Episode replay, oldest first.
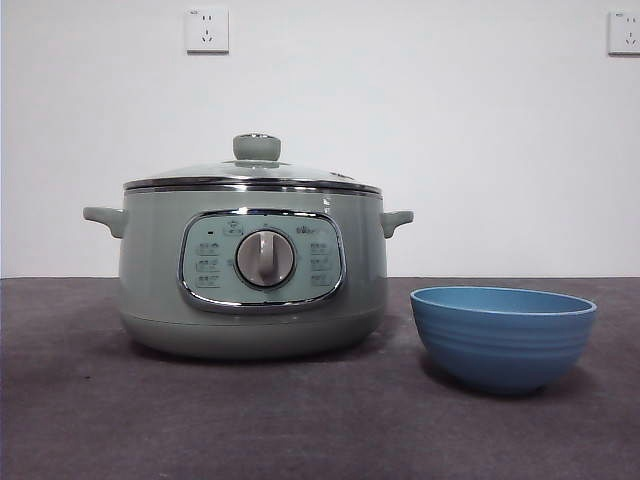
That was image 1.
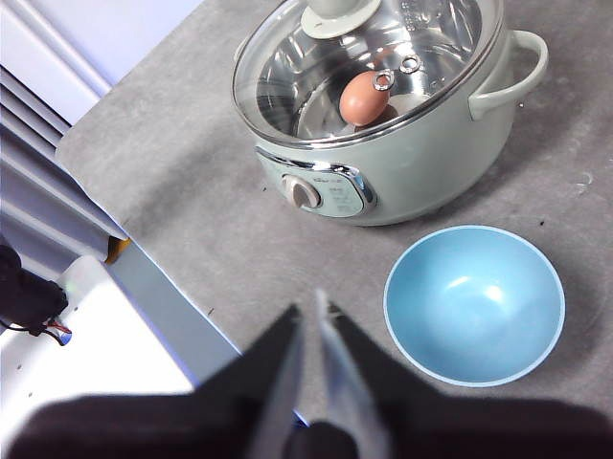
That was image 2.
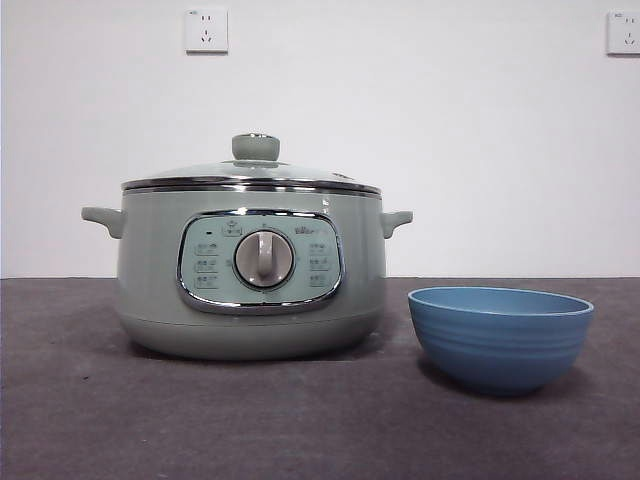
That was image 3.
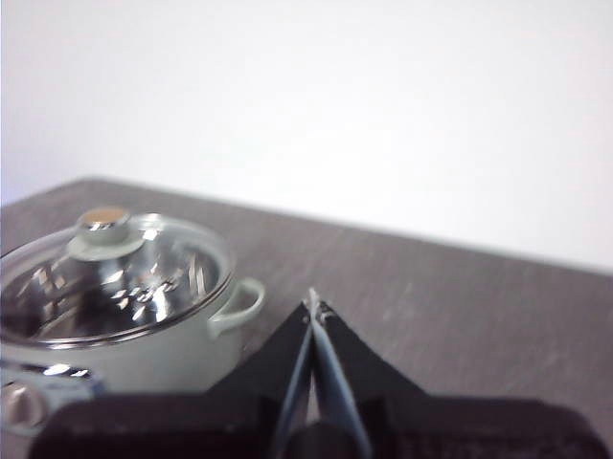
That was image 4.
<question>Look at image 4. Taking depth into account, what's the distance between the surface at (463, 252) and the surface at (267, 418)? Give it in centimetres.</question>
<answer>Approximately 77.6 centimeters.</answer>
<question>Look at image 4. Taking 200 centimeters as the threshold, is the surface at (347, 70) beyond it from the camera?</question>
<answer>Nope.</answer>
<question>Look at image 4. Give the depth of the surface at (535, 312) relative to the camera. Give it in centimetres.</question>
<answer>Its depth is about 62.3 centimeters.</answer>
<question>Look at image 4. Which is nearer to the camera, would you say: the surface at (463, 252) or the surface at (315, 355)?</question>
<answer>The surface at (315, 355) is closer to the camera.</answer>
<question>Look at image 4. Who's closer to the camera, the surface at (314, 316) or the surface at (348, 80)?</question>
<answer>Should be the surface at (314, 316).</answer>
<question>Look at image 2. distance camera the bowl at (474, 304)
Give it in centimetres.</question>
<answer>It's roughly 34.5 centimeters from the lens.</answer>
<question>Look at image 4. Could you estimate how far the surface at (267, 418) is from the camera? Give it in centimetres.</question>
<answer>Approximately 6.2 centimeters.</answer>
